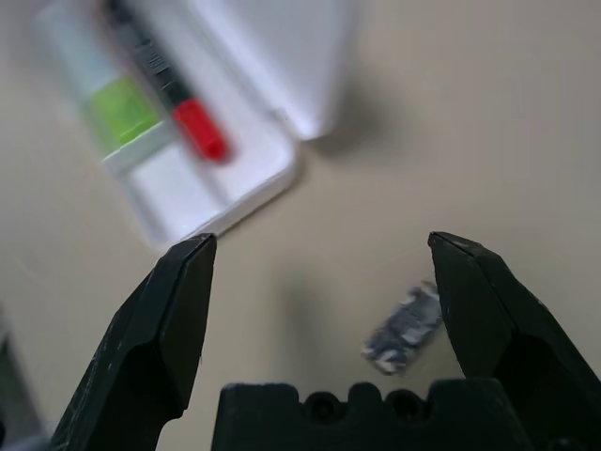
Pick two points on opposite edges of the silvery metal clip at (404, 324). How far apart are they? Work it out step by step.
Real size: about 1.8 cm
Edge pixels: (391, 314), (426, 342)
Size in the image = sqrt((426 - 391)^2 + (342 - 314)^2) = 45 px
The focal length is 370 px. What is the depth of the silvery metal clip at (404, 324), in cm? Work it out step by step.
Distance = focal length * real size / size in the image = 370 * 1.8 / 45 = 14.8 cm
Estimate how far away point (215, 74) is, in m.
0.203
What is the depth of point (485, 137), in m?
0.185
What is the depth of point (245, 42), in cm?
18.7
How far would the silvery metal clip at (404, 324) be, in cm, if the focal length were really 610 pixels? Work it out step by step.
Distance = focal length * real size / size in the image = 610 * 1.8 / 45 = 24.4 cm
